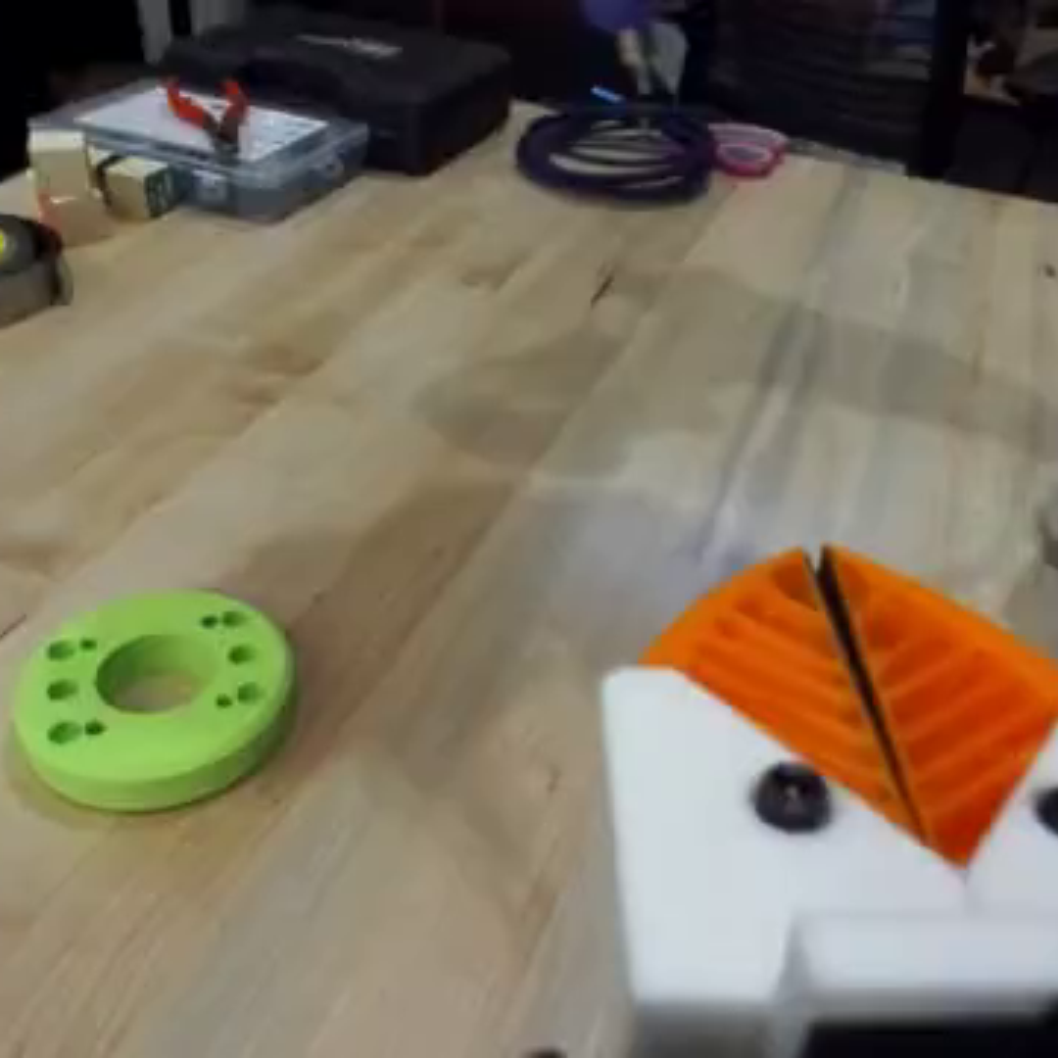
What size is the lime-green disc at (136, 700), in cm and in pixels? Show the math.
Actual span: about 8.6 cm
Opposite edges: (16, 700), (289, 700)
Span in pixels = 289 - 16 = 273 px
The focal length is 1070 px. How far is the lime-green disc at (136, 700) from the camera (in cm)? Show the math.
Depth = focal length * actual span / span in pixels = 1070 * 8.6 / 273 = 33.7 cm
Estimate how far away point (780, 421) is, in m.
0.558
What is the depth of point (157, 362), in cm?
55.7
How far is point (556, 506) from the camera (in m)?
0.483
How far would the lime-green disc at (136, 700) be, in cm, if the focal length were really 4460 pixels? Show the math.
Depth = focal length * actual span / span in pixels = 4460 * 8.6 / 273 = 140.5 cm
